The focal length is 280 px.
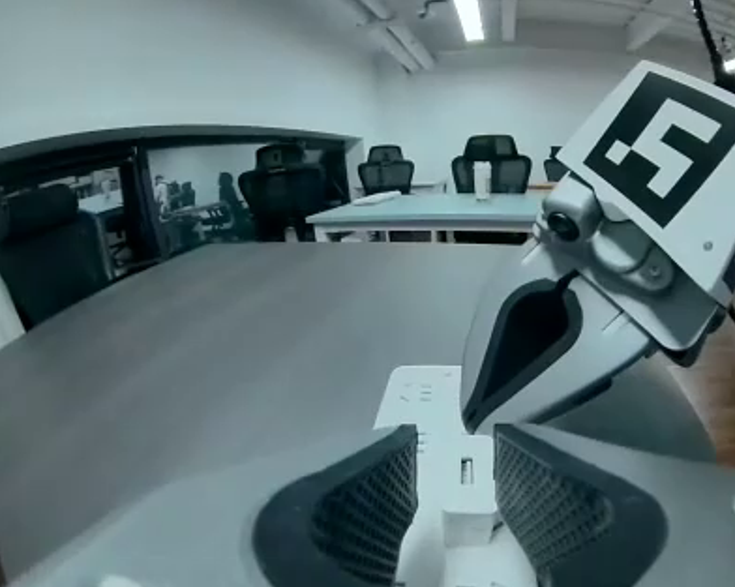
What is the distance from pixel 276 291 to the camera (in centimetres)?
48.6

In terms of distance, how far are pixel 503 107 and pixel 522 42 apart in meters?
0.927

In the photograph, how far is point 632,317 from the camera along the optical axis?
0.259 ft

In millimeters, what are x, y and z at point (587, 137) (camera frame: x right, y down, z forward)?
(88, -67, 85)

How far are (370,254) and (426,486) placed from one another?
52.6 centimetres

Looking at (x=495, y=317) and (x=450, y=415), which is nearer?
(x=495, y=317)

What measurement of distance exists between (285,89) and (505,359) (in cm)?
264.9

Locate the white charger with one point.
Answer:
[465,494]

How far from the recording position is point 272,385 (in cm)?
26.4

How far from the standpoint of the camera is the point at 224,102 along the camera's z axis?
1.608 meters

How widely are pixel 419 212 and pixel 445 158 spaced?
2955 millimetres

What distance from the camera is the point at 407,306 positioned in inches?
14.70

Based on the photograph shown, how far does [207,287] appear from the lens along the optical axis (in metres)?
0.559

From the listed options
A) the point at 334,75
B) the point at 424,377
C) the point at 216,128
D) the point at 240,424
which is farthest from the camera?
the point at 334,75

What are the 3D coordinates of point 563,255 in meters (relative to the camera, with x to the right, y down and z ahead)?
(0.093, -0.019, 0.113)

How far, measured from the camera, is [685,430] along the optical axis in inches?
4.38

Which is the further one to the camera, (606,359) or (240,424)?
(240,424)

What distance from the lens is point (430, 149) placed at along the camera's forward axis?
3494 mm
